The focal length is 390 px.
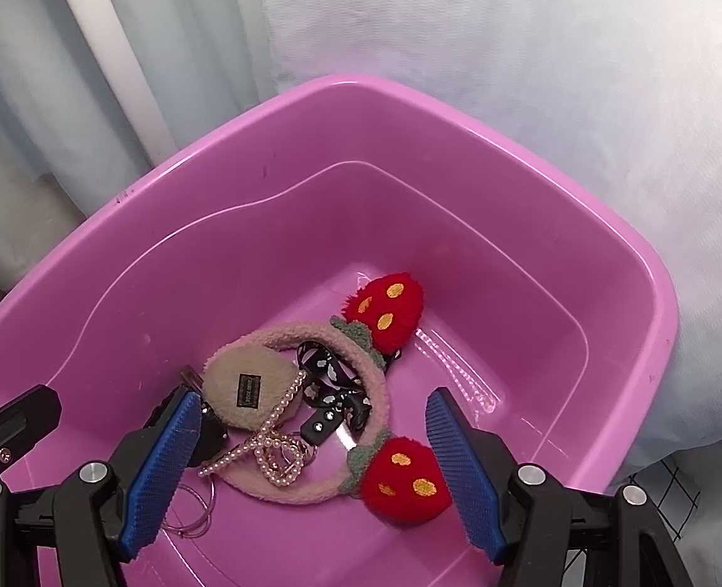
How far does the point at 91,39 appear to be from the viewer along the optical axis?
17.5 centimetres

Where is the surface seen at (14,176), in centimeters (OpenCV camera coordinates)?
(-38.3, -13.9, 28.8)

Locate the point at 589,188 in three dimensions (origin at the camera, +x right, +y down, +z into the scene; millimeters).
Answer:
(145, -66, 206)

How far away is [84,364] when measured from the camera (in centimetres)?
21.1

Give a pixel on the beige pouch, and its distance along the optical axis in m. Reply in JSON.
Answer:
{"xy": [248, 385], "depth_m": 0.268}

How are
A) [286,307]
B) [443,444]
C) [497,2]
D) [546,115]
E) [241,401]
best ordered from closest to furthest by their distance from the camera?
1. [443,444]
2. [497,2]
3. [546,115]
4. [241,401]
5. [286,307]

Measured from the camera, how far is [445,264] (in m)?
0.273

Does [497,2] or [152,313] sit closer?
[497,2]

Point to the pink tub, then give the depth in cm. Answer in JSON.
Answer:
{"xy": [644, 316], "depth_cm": 13.5}

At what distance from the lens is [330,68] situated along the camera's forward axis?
0.710 ft

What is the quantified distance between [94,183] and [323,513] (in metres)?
0.366

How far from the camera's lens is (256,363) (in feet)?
0.910

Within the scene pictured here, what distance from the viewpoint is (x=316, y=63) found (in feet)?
0.698

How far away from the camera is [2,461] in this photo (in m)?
0.073

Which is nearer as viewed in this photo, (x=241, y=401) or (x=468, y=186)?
(x=468, y=186)

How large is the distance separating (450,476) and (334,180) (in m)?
0.228

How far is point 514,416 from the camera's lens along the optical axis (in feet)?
0.851

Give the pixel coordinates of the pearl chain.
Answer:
[277,441]

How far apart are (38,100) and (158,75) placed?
0.384 feet

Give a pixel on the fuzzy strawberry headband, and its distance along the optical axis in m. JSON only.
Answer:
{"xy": [374, 397], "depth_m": 0.271}

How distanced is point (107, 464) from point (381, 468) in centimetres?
19.8
